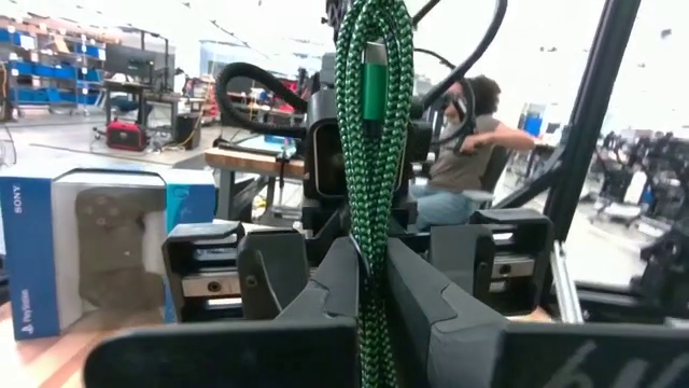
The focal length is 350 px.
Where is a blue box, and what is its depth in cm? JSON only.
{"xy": [92, 216], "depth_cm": 34.2}
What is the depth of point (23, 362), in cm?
31.4
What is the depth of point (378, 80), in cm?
9.5
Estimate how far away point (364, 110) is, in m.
0.096
